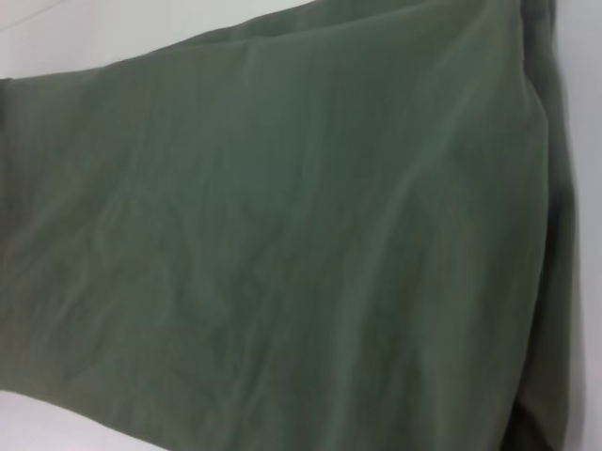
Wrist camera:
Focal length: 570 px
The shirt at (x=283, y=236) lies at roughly 26.9 centimeters from the camera.
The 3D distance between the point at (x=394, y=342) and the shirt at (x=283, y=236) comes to 7.8 centimeters.
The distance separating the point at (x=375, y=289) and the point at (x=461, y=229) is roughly 4.2 centimeters.
